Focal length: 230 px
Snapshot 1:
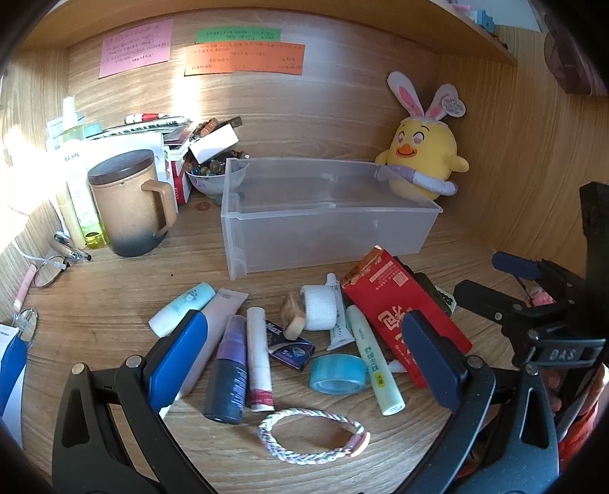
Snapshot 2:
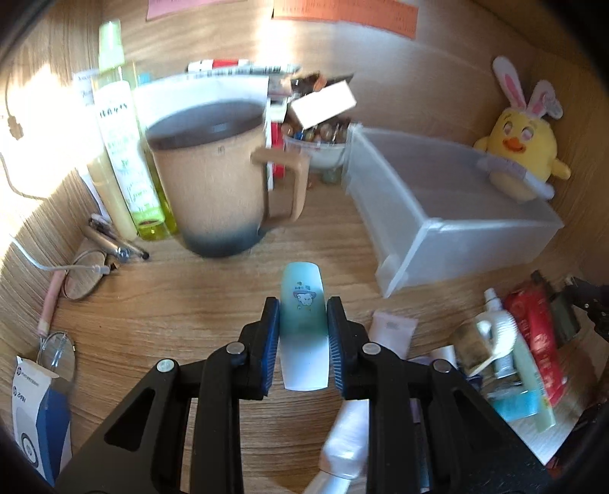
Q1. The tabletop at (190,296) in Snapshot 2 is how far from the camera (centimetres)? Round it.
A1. 17

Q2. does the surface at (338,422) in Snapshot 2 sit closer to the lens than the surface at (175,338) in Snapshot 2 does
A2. Yes.

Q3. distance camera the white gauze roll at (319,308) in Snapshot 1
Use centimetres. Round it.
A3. 18

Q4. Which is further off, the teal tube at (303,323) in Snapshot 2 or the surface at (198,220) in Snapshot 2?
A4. surface at (198,220) in Snapshot 2

